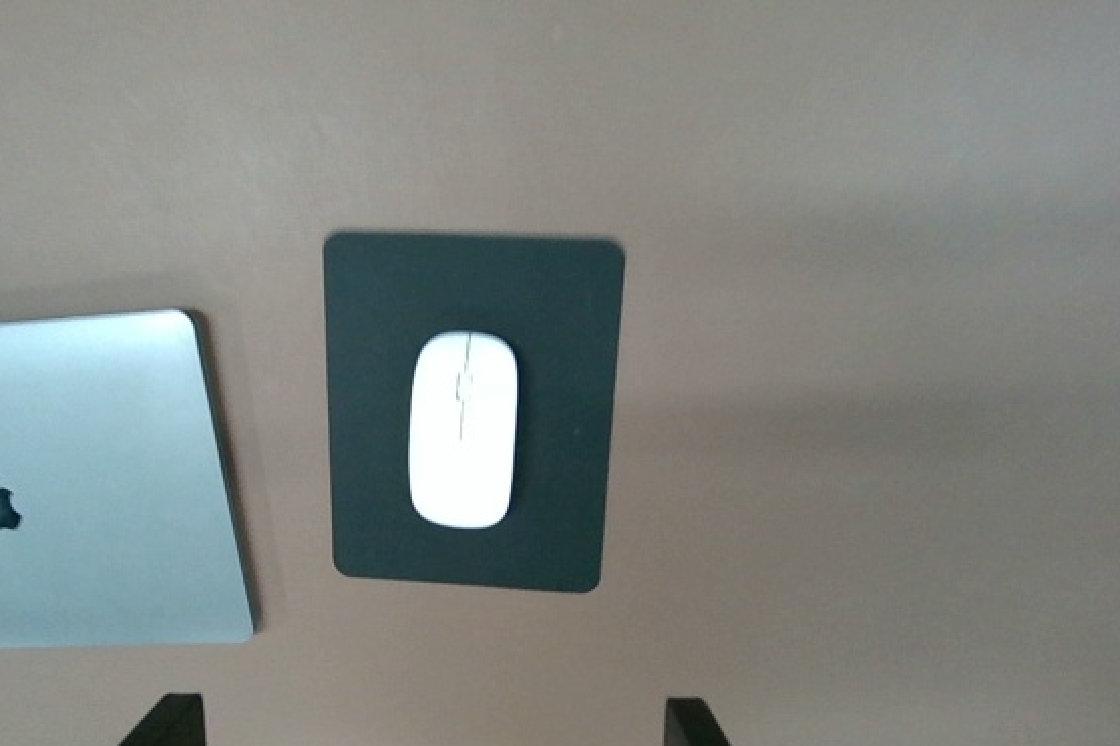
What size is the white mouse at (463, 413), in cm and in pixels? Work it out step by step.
Actual span: about 11.3 cm
Edges: (457, 527), (468, 333)
Apparent span = sqrt((468 - 457)^2 + (527 - 333)^2) = 194 px
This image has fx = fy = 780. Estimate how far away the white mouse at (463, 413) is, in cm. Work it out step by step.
Depth = focal length * actual span / apparent span = 780 * 11.3 / 194 = 45.4 cm
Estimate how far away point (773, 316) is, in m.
0.418
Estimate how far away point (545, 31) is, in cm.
38.6
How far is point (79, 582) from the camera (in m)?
0.496
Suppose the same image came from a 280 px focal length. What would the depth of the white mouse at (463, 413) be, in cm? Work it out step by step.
Depth = focal length * actual span / apparent span = 280 * 11.3 / 194 = 16.3 cm
